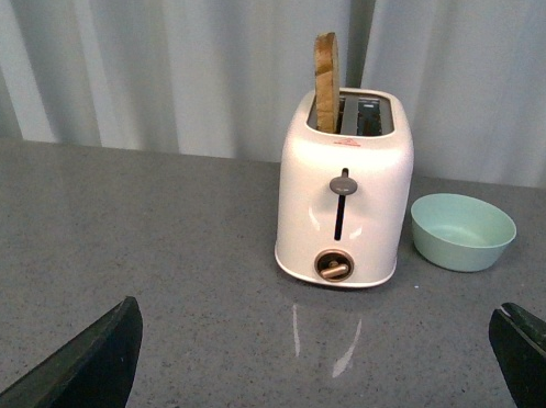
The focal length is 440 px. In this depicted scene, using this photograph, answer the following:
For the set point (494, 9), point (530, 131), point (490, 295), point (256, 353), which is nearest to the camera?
point (256, 353)

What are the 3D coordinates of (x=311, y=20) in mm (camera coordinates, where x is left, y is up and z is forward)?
(-53, 252, 611)

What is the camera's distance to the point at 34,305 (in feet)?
1.45

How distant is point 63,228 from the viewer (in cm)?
56.8

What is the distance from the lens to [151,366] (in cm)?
37.4

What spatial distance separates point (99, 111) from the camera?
2.484 feet

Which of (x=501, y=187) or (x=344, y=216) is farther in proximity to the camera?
(x=501, y=187)

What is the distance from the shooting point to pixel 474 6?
0.58 meters

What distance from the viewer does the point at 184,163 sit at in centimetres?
75.5

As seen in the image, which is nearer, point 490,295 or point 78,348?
point 78,348

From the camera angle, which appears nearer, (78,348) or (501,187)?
(78,348)

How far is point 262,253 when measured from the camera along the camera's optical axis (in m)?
0.53

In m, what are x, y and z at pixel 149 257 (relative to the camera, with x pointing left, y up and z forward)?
(0.145, -0.063, 0.516)

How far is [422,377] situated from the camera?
1.208 feet

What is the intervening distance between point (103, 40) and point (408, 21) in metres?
0.45

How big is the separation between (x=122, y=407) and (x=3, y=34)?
80.8 centimetres

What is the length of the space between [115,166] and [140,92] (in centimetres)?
13.2

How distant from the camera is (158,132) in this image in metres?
0.79

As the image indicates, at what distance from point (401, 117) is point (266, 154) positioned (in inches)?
12.72

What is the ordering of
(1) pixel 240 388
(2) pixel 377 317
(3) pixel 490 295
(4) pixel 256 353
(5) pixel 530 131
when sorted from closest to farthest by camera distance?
(1) pixel 240 388, (4) pixel 256 353, (2) pixel 377 317, (3) pixel 490 295, (5) pixel 530 131

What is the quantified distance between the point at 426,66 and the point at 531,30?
0.447 feet

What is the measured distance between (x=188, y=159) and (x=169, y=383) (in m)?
0.48

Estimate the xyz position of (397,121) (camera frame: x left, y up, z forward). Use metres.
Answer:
(-0.130, 0.086, 0.462)
